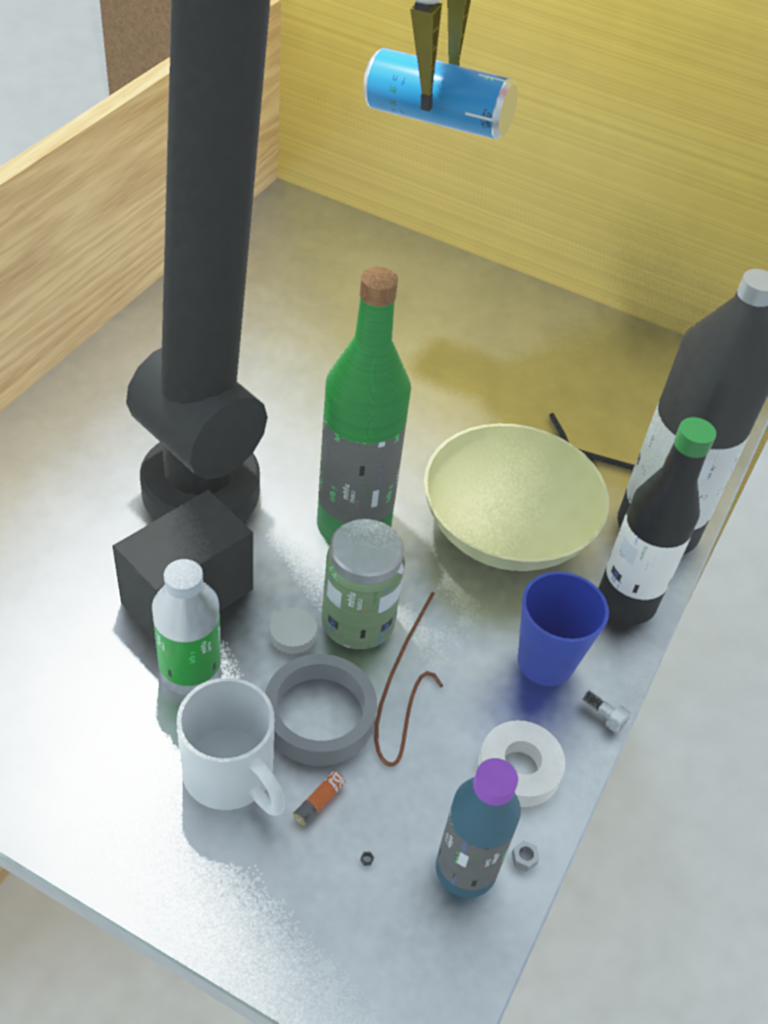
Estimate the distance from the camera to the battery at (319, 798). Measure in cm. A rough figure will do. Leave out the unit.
90

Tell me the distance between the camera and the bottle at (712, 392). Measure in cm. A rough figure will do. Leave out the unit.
96

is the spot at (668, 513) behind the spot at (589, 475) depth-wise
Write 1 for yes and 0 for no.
0

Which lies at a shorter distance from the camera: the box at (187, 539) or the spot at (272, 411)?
box at (187, 539)

